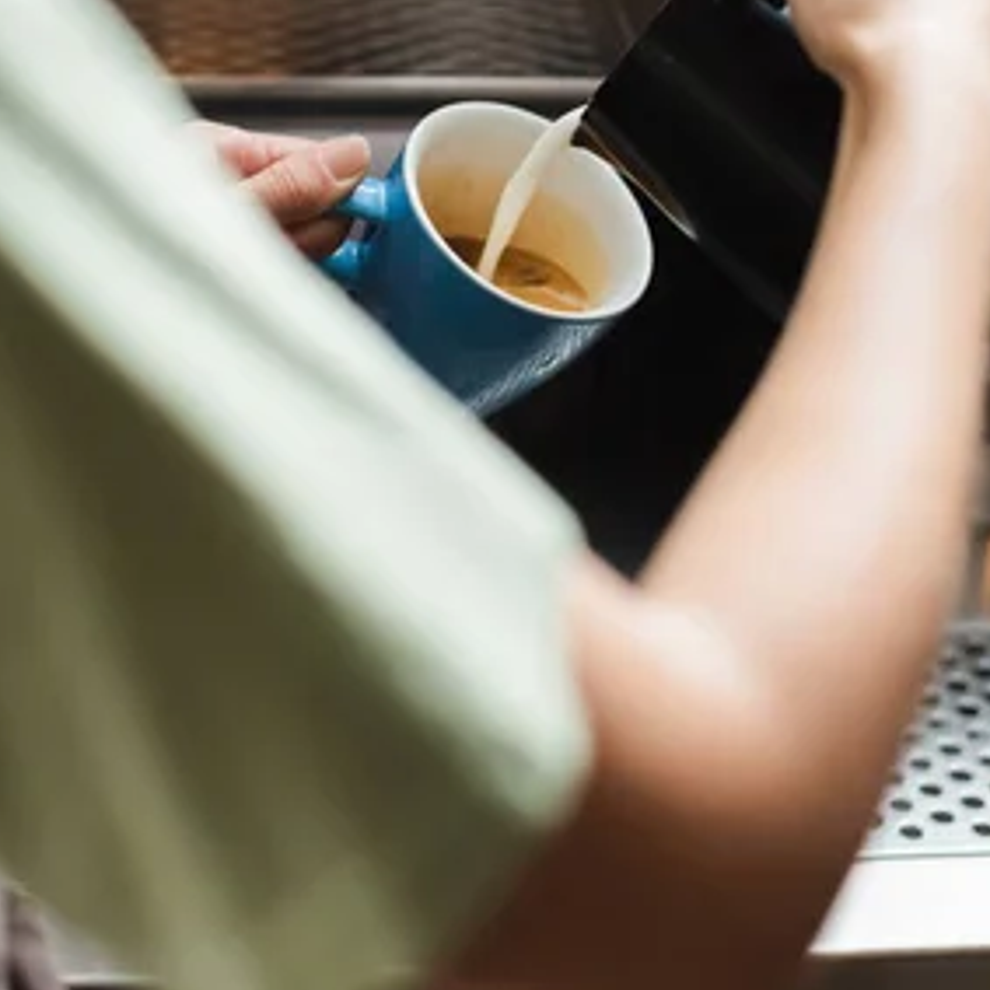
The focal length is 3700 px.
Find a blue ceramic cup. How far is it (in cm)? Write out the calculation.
Location: (456, 295)
Edge pixels: (344, 211), (645, 288)
Size in the image = √((645 − 344)² + (288 − 211)²) = 311 px
True size ≈ 11.0 cm
Depth = focal length × true size / size in the image = 3700 × 11.0 / 311 = 130.9 cm
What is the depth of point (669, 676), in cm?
92.8
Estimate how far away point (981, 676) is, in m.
1.531
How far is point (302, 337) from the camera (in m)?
0.888
